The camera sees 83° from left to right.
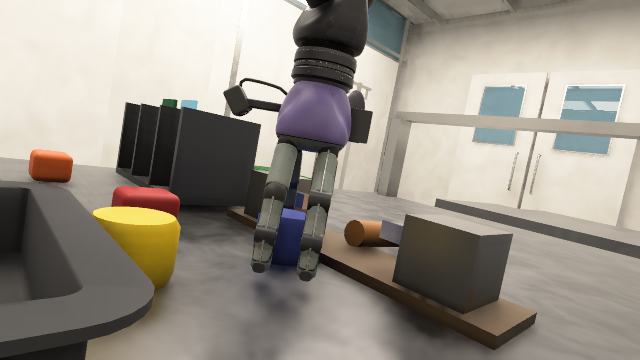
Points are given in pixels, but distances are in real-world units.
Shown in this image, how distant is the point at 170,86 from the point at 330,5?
345.9 centimetres

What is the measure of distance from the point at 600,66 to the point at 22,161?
5127 mm

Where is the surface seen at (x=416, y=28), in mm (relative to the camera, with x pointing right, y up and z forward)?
(1545, 2426, 5769)

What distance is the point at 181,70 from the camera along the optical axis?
3.421 m

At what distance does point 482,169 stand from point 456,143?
0.587m

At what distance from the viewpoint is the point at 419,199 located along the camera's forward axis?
5.483 m

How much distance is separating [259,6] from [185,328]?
13.702ft

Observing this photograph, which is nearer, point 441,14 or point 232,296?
point 232,296

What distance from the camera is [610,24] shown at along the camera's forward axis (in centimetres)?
398.2

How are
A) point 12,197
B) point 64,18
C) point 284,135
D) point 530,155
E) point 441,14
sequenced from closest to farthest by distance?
point 12,197 < point 284,135 < point 64,18 < point 530,155 < point 441,14

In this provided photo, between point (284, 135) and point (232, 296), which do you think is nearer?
point (232, 296)

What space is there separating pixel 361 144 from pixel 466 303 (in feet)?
17.000

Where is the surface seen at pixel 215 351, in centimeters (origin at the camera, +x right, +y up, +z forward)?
(-5.2, -8.6, 18.1)

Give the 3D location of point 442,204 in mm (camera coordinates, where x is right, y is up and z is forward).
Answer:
(573, -115, 1687)

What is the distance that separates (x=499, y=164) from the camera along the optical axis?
15.048ft

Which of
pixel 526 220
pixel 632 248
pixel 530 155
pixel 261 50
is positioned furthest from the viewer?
pixel 530 155

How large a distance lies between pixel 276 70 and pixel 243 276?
13.457 feet

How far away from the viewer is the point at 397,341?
227 mm

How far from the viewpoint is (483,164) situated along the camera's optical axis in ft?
15.517

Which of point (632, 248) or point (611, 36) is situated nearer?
point (632, 248)

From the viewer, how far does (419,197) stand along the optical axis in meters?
5.485

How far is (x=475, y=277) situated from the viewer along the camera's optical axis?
26.9 centimetres

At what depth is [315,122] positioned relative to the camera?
302mm
